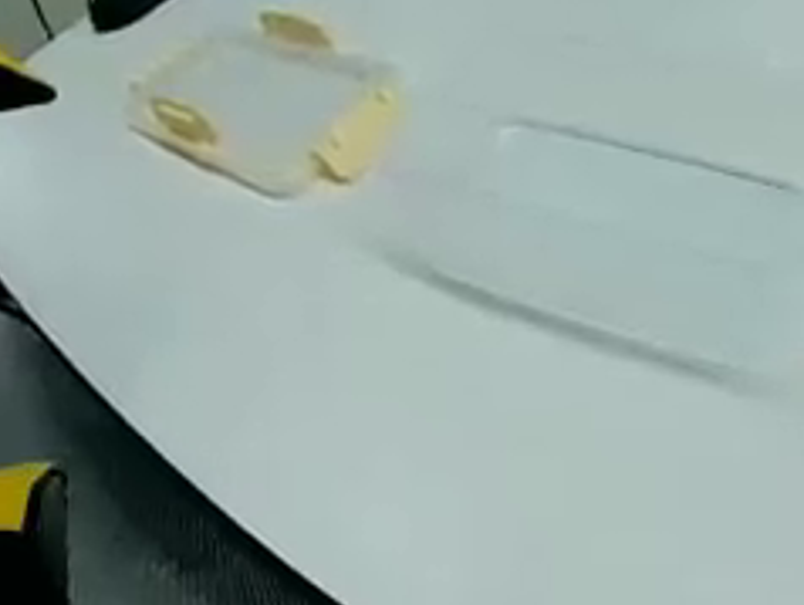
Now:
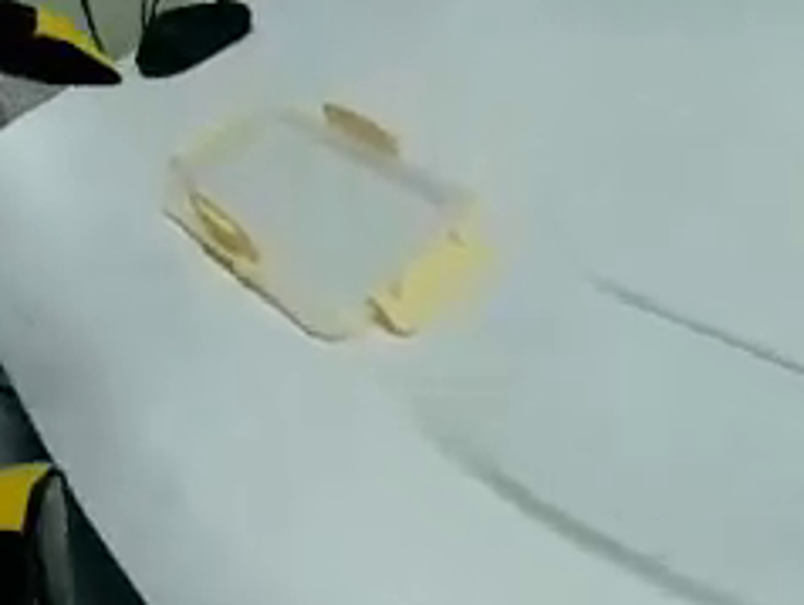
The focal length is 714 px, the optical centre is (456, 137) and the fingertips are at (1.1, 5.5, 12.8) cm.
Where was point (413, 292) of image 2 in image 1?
[350, 142]
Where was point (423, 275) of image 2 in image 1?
[356, 127]
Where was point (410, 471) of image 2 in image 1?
[361, 283]
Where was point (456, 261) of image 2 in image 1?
[384, 115]
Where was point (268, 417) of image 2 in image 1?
[235, 263]
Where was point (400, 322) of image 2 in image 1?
[342, 170]
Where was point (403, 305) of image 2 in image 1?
[343, 155]
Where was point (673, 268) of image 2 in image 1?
[582, 100]
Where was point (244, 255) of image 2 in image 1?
[203, 140]
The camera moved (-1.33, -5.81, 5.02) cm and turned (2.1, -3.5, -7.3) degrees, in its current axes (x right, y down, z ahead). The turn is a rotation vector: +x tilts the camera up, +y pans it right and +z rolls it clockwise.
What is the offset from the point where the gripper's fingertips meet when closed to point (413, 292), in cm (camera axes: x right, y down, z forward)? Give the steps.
Same point in image 1: (350, 142)
Lens distortion: small
With the camera's turn undone = (350, 142) rotated by (-2.1, 3.5, 7.3) degrees = (393, 157)
Shift in y = 157 - 292 = -135 px
Pixels from centre = 157 - 137 = 20 px
Depth = (focal length * move down - pixels from centre * move ahead) / shift = (714 * (-5.81) - 20 * 5.02) / (-135) = (-4148.34 - 100.4) / (-135) = -4248.74 / (-135) = 31.5 cm
Right of the camera: about -1.9 cm
Down from the camera: about 7.0 cm
From the fingertips = (right, down, depth) - fingertips = (-1.9, 7.0, 31.5) - (1.1, 5.5, 12.8) = (-3.0, 1.5, 18.7) cm
Between the fingers? no
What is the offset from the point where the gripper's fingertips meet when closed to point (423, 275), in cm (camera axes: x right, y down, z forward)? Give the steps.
Same point in image 1: (356, 127)
Lens distortion: small
With the camera's turn undone = (356, 127) rotated by (-2.1, 3.5, 7.3) degrees = (400, 143)
Shift in y = 143 - 275 = -132 px
Pixels from centre = 143 - 137 = 6 px
Depth = (focal length * move down - pixels from centre * move ahead) / shift = (714 * (-5.81) - 6 * 5.02) / (-132) = (-4148.34 - 30.12) / (-132) = -4178.46 / (-132) = 31.7 cm
Right of the camera = (x - centre x) * depth / focal length = (423 - 456) * 31.7 / 714 = -1.5 cm
Down from the camera = (y - centre y) * depth / focal length = (275 - 137) * 31.7 / 714 = 6.1 cm
From the fingertips = (right, down, depth) - fingertips = (-1.5, 6.1, 31.7) - (1.1, 5.5, 12.8) = (-2.6, 0.6, 18.9) cm
Between the fingers? no
